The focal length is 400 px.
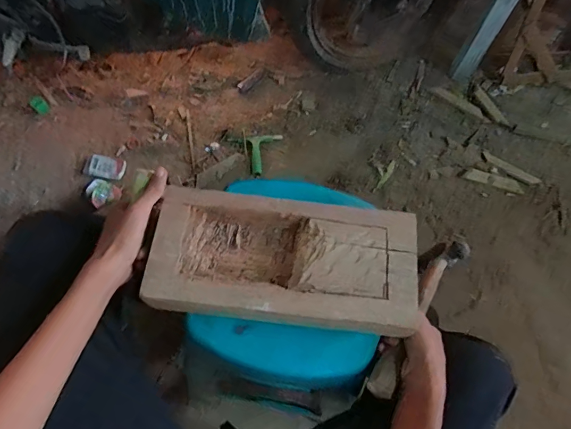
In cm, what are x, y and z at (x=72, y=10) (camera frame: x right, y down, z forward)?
(-46.1, -44.1, 86.7)

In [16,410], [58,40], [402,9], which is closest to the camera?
[16,410]

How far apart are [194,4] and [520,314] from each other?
1040mm

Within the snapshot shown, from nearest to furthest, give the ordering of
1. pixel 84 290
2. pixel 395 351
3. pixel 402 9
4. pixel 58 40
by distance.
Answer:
pixel 84 290 → pixel 395 351 → pixel 58 40 → pixel 402 9

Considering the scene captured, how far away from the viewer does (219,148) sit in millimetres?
1120

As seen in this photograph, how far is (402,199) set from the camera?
108.4cm

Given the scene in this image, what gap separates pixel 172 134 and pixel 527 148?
1026 millimetres

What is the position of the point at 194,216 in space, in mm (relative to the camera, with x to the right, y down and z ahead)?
(-106, 3, 468)

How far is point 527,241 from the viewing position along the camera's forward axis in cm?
104.1

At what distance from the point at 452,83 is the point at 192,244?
44.42 inches

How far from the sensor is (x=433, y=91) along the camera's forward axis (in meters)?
1.252

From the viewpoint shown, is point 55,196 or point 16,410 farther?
point 55,196

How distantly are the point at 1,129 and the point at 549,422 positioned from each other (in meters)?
1.557

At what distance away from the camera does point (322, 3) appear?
1.059m

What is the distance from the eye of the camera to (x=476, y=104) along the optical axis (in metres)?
1.243

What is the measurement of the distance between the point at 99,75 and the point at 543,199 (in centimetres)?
132.4

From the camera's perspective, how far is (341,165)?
112.1 cm

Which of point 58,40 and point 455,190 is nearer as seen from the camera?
point 58,40

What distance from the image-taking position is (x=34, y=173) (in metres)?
1.080

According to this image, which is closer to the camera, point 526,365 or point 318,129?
point 526,365

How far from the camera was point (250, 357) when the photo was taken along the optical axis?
18.70 inches

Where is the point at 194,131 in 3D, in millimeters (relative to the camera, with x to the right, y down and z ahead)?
(-257, -235, 1138)

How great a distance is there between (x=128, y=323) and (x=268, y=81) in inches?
37.06
